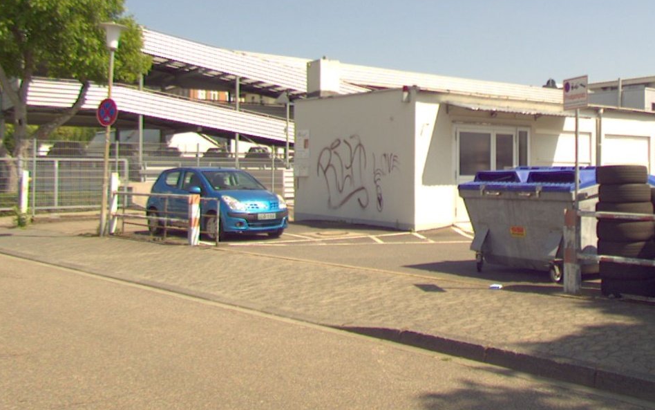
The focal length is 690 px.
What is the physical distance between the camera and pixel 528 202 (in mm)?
8420

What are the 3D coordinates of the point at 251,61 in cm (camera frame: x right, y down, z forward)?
(-411, -773, 3898)

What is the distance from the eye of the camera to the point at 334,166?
18836mm

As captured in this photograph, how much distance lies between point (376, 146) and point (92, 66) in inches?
586

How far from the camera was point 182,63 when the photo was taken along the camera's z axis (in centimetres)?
3701

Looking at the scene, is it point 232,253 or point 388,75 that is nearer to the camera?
point 232,253

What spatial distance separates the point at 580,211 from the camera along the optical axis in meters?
7.19

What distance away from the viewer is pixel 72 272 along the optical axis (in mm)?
11728

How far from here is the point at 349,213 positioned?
1815 centimetres

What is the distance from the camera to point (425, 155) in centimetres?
1583

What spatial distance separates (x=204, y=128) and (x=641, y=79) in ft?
146

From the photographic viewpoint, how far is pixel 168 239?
1468 centimetres

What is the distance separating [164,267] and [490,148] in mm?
8757

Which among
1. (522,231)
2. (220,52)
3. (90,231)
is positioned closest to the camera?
(522,231)

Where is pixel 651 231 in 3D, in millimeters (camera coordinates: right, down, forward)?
(3423, 291, 6897)

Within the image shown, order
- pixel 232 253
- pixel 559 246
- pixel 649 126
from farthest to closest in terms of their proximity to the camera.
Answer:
pixel 649 126, pixel 232 253, pixel 559 246

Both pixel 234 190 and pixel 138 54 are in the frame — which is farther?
pixel 138 54

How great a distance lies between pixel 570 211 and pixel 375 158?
9.34 m

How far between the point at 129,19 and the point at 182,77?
370 inches

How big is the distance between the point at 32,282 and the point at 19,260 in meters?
3.39

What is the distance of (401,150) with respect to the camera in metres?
16.1

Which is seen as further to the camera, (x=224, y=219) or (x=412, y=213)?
(x=412, y=213)

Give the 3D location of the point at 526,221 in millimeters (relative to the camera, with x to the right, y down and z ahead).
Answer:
(2546, 221, 8599)
